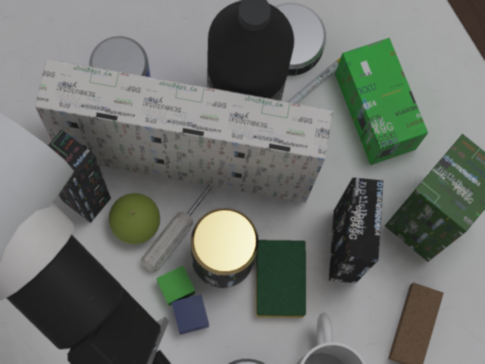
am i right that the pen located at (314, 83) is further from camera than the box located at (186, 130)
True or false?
true
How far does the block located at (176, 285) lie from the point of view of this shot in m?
1.24m
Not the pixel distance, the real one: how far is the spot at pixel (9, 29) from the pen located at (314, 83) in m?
0.38m
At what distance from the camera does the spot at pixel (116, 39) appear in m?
1.21m
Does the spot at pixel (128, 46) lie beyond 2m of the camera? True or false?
false
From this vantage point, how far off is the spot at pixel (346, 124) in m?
1.32m
